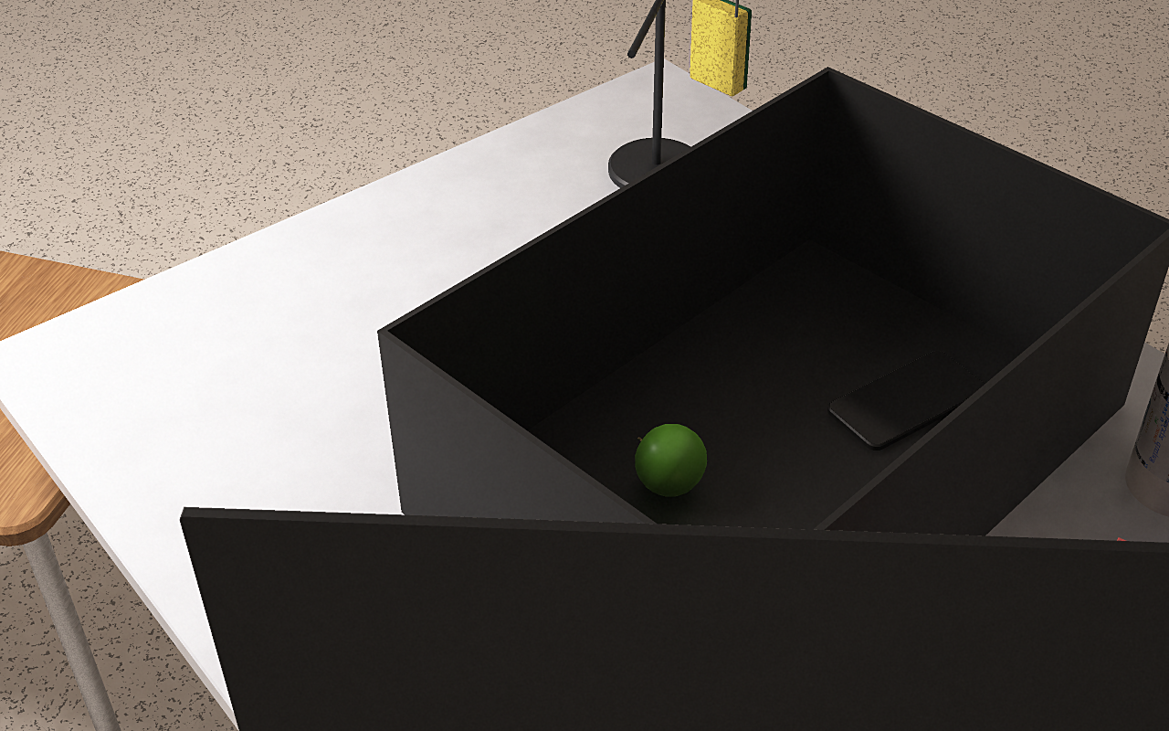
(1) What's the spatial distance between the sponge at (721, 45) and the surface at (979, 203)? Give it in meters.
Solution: 0.40 m
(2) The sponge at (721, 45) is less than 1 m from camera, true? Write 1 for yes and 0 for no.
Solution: 0
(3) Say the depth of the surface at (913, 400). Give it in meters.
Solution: 1.45 m
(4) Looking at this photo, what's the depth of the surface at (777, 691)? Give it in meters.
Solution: 0.73 m
